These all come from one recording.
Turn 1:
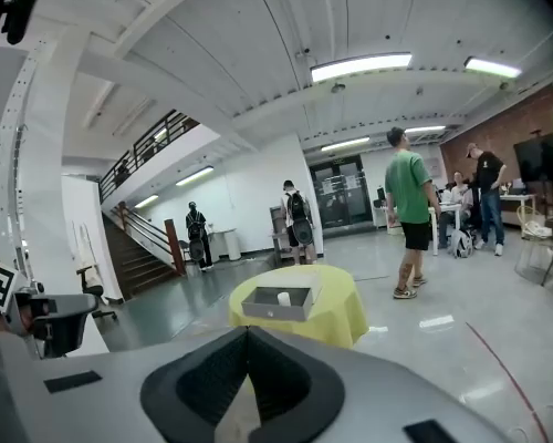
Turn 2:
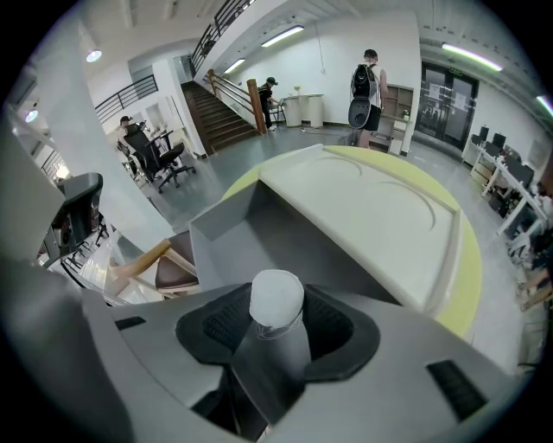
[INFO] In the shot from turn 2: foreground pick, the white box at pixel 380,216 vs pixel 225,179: white box at pixel 380,216
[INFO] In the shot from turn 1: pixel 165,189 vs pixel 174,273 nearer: pixel 174,273
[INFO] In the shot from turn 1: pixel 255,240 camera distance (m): 4.13
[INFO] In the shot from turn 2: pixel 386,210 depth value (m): 0.11
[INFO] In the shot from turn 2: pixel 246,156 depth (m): 1.85
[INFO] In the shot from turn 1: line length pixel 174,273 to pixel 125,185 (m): 3.16
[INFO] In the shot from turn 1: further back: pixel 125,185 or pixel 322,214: pixel 322,214
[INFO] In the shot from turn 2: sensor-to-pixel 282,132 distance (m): 2.68
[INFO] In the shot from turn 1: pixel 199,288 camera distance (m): 2.20
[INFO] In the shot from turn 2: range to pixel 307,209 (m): 0.13
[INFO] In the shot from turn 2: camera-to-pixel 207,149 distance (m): 2.28
